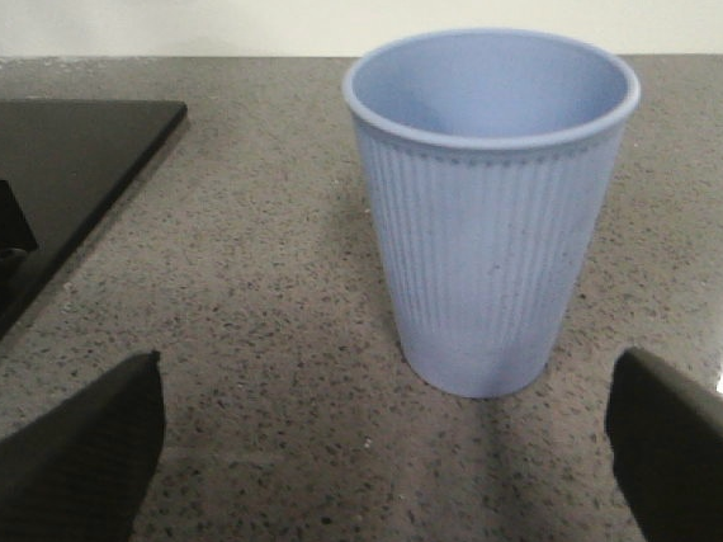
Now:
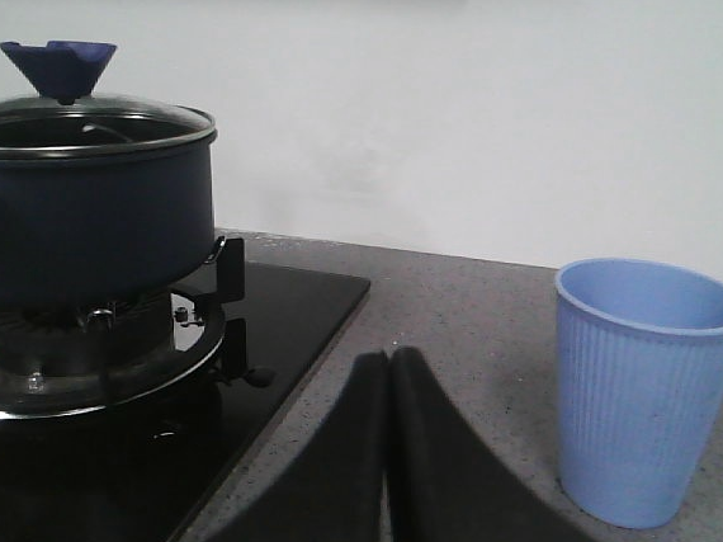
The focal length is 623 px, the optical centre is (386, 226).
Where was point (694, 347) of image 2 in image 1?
[545, 163]
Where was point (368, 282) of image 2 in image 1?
[182, 107]
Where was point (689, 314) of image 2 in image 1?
[555, 103]
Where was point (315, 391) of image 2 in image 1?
[90, 268]
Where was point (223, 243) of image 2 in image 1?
out of view
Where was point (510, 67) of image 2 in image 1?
out of view
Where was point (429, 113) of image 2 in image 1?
out of view
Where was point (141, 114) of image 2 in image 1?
out of view
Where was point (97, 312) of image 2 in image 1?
out of view
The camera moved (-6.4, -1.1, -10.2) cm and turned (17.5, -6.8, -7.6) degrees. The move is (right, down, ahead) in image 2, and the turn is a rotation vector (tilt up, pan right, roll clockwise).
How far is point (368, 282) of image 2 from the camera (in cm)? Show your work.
In image 1: (182, 107)
Lens distortion: small
Without the rotation = (182, 107) rotated by (-17.5, 6.8, 7.6) degrees = (268, 279)
Parallax in x = 268 - 368 = -100 px
Pixels from centre = 268 - 386 = -118 px
Depth = (focal length · move right - pixels from centre · move ahead) / parallax = (623 · (-6.4) - (-118) · (-10.2)) / (-100) = (-3987.2 - 1203.6) / (-100) = -5190.8 / (-100) = 51.9 cm
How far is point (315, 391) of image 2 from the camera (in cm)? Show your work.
In image 1: (90, 268)
Lens distortion: small
Without the rotation = (90, 268) rotated by (-17.5, 6.8, 7.6) degrees = (146, 425)
Parallax in x = 146 - 315 = -169 px
Pixels from centre = 146 - 386 = -240 px
Depth = (focal length · move right - pixels from centre · move ahead) / parallax = (623 · (-6.4) - (-240) · (-10.2)) / (-169) = (-3987.2 - 2448) / (-169) = -6435.2 / (-169) = 38.1 cm
